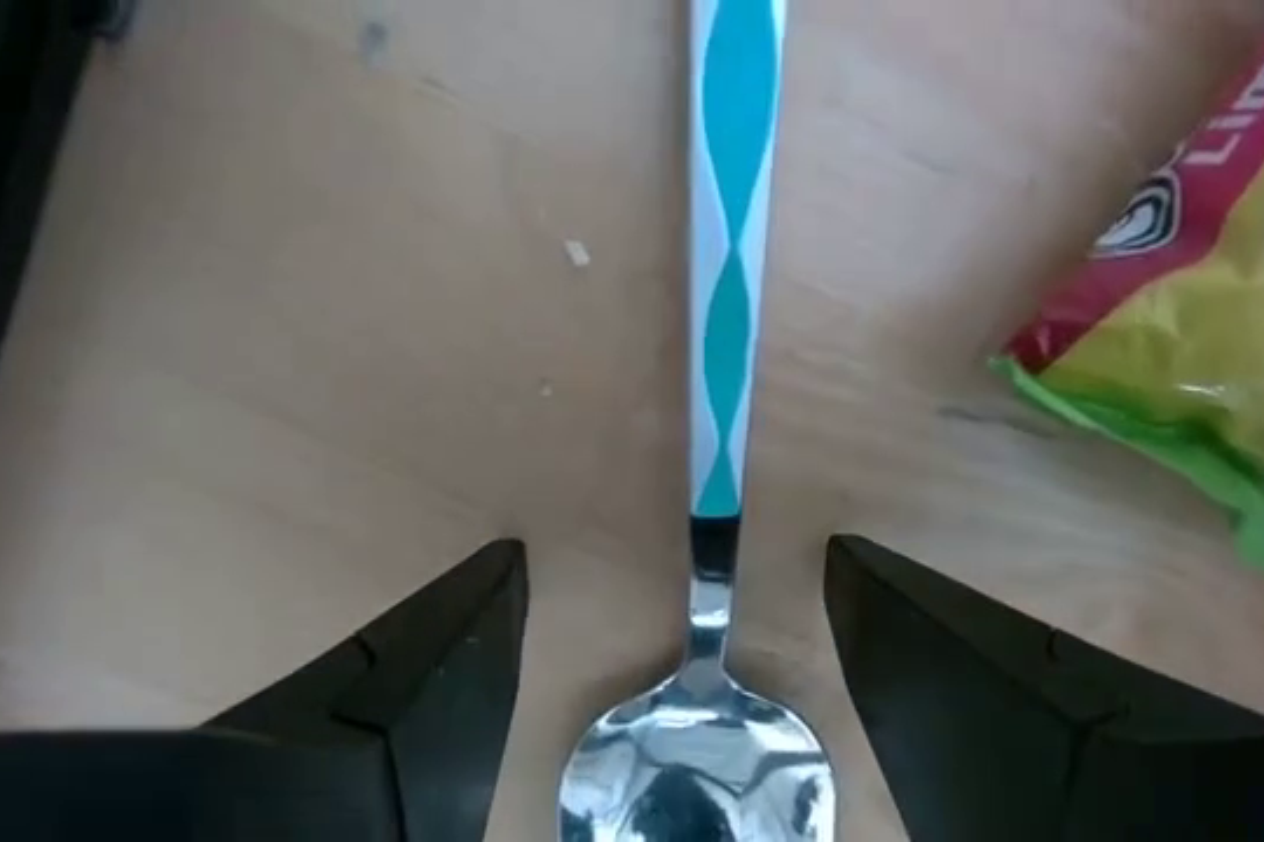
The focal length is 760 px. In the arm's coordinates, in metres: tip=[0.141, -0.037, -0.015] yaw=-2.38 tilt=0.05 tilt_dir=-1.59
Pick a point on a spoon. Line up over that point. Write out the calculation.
Spoon: pixel (698, 768)
Spot straight below the gripper: (668, 560)
Error right in the image ≈ 0.005 m
Error up in the image ≈ -0.031 m
Image right, in the arm's axes = (cos(yaw), sin(yaw)) = (cos(-2.38), sin(-2.38)) = (-0.724, -0.690)
Image up, in the arm's axes = (-sin(yaw), cos(yaw)) = (0.690, -0.724)
Move = error right · image right + error up · image up = 0.005 · (-0.724, -0.690) + (-0.031) · (0.690, -0.724) = (-0.025, 0.019) m
Target = tip + move = (0.141, -0.037) + (-0.025, 0.019) = (0.116, -0.018) m
Distance to move = √((-0.025)² + 0.019²) = 0.031 m
Lined up already (within 0.02 m)? 0.031 ≥ 0.02, so no
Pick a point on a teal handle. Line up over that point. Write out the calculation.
Teal handle: pixel (729, 295)
Spot straight below the gripper: (668, 560)
Error right in the image ≈ 0.006 m
Error up in the image ≈ 0.038 m
Image right, in the arm's axes = (cos(yaw), sin(yaw)) = (cos(-2.38), sin(-2.38)) = (-0.724, -0.690)
Image up, in the arm's axes = (-sin(yaw), cos(yaw)) = (0.690, -0.724)
Move = error right · image right + error up · image up = 0.006 · (-0.724, -0.690) + 0.038 · (0.690, -0.724) = (0.022, -0.032) m
Target = tip + move = (0.141, -0.037) + (0.022, -0.032) = (0.163, -0.069) m
Distance to move = √(0.022² + (-0.032)²) = 0.039 m
Lined up already (within 0.02 m)? 0.039 ≥ 0.02, so no
